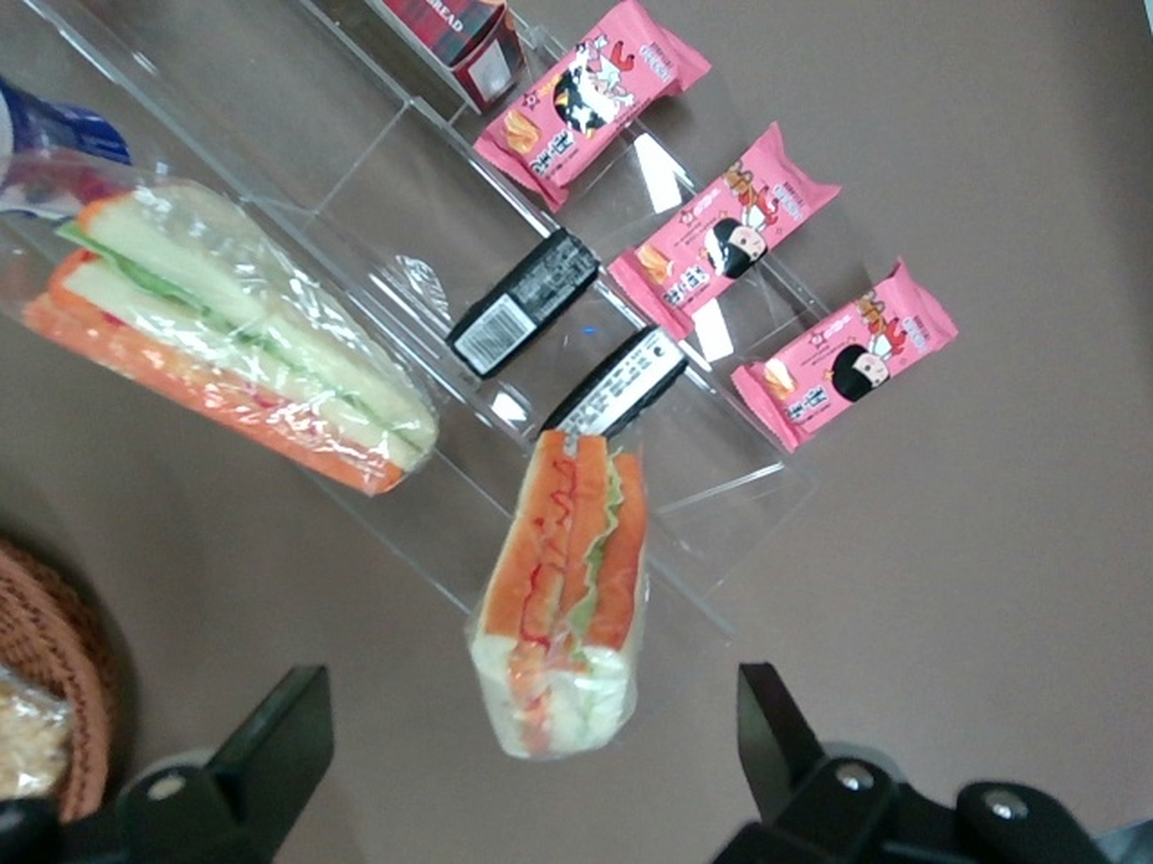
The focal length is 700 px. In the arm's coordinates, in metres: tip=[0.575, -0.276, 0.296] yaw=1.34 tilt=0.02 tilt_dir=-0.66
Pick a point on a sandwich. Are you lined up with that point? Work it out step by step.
Sandwich: pixel (561, 594)
Spot straight below the gripper: (557, 562)
Error right in the image: about 0.002 m
Error up in the image: about -0.008 m
Image right, in the arm's axes = (cos(yaw), sin(yaw)) = (cos(1.34), sin(1.34)) = (0.229, 0.973)
Image up, in the arm's axes = (-sin(yaw), cos(yaw)) = (-0.973, 0.229)
Move = error right * image right + error up * image up = 0.002 * (0.229, 0.973) + (-0.008) * (-0.973, 0.229) = (0.008, 0.000) m
Goal = tip + move = (0.575, -0.276) + (0.008, 0.000) = (0.583, -0.276) m
Length of the move = sqrt(0.008^2 + 0.000^2) = 0.008 m
Lined up (within 0.02 m)? 0.008 < 0.02, so yes
